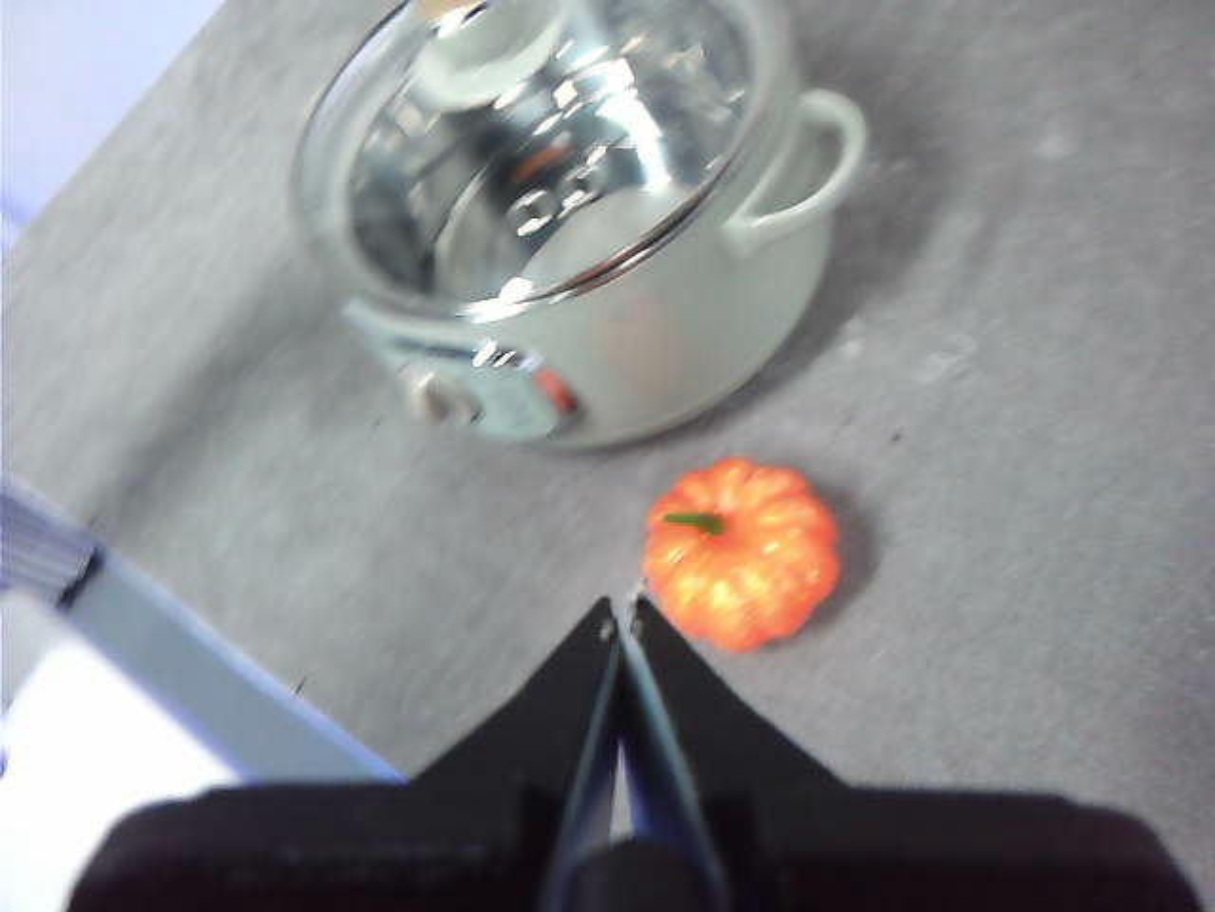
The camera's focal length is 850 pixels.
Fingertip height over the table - 25.5 centimeters
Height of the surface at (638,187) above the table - 1.7 centimeters
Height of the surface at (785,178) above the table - 11.1 centimeters
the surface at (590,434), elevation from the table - 4.2 centimeters
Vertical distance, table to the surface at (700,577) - 4.9 centimeters
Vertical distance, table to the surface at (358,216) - 11.0 centimeters
